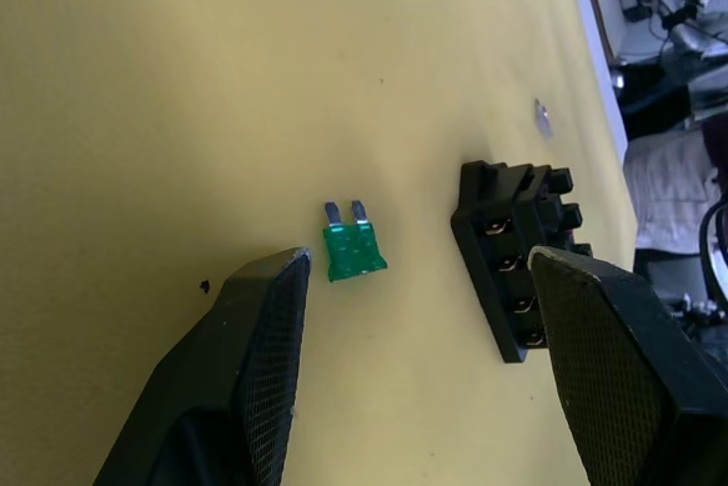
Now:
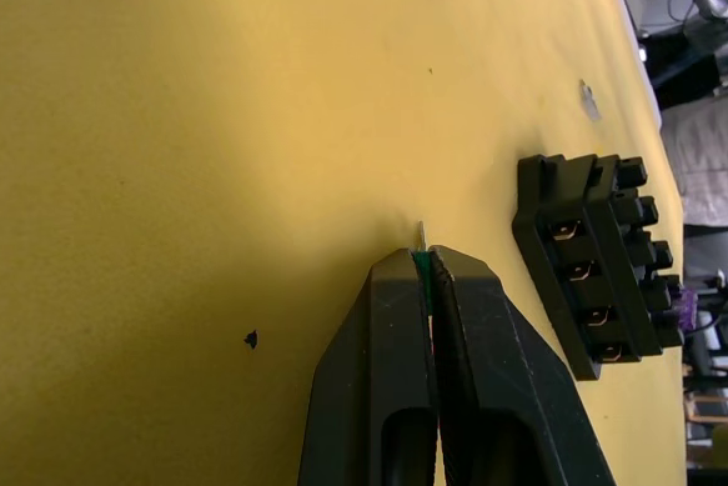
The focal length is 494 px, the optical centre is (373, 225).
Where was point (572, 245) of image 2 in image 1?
[502, 240]
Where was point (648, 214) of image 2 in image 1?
[571, 218]
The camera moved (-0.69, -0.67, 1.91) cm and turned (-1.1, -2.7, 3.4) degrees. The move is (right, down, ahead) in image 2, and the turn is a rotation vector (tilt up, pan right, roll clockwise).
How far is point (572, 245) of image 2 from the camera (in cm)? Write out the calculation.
In image 1: (502, 240)
Lens distortion: small
Without the rotation = (502, 240) rotated by (1.1, 2.7, -3.4) degrees = (528, 222)
Parallax in x = 528 - 572 = -44 px
Pixels from centre = 528 - 373 = 155 px
Depth = (focal length * move right - pixels from centre * move ahead) / parallax = (494 * (-0.69) - 155 * 1.91) / (-44) = (-340.86 - 296.05) / (-44) = -636.91 / (-44) = 14.5 cm
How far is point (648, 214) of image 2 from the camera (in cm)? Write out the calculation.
In image 1: (571, 218)
Lens distortion: small
Without the rotation = (571, 218) rotated by (1.1, 2.7, -3.4) degrees = (598, 196)
Parallax in x = 598 - 648 = -50 px
Pixels from centre = 598 - 373 = 225 px
Depth = (focal length * move right - pixels from centre * move ahead) / parallax = (494 * (-0.69) - 225 * 1.91) / (-50) = (-340.86 - 429.75) / (-50) = -770.61 / (-50) = 15.4 cm
